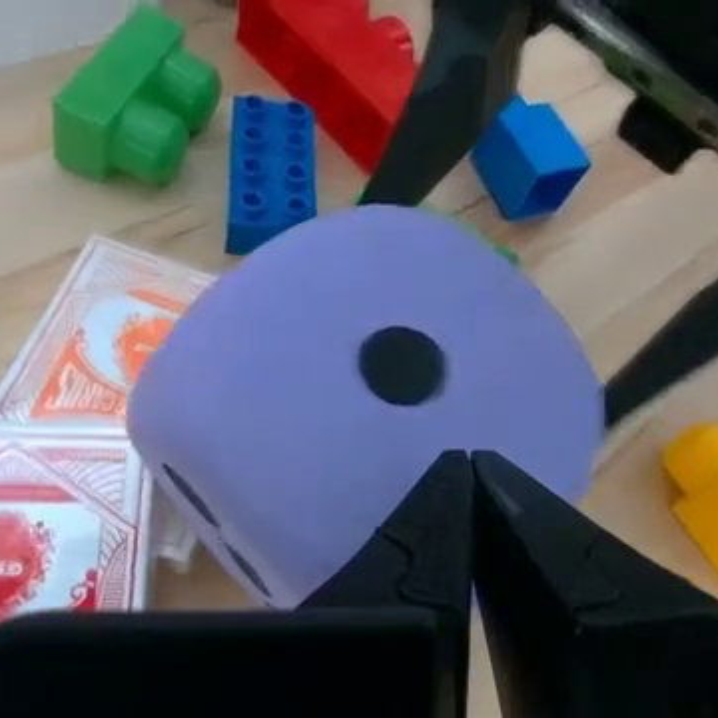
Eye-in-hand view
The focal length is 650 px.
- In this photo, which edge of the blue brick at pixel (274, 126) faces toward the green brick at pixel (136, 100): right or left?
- left
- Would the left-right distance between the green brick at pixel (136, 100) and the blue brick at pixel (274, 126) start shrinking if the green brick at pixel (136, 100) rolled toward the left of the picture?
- no
